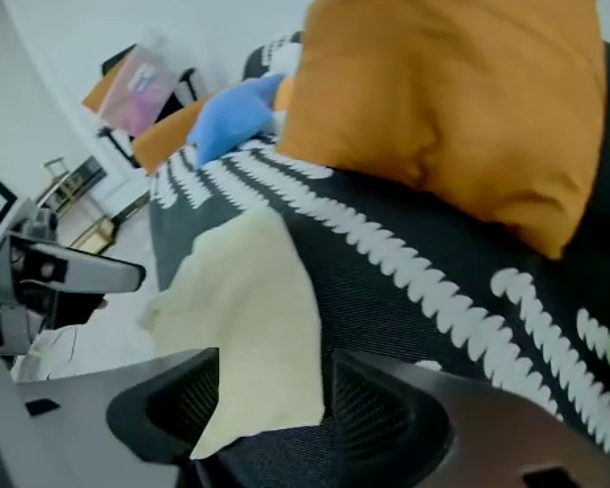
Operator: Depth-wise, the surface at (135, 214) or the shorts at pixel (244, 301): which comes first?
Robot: the shorts at pixel (244, 301)
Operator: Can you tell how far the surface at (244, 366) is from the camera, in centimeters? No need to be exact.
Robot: about 14 centimeters
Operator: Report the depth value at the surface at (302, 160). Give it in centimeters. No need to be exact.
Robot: about 37 centimeters
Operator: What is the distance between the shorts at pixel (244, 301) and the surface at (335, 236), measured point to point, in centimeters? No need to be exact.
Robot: about 13 centimeters
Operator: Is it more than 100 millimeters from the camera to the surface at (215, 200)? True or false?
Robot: true
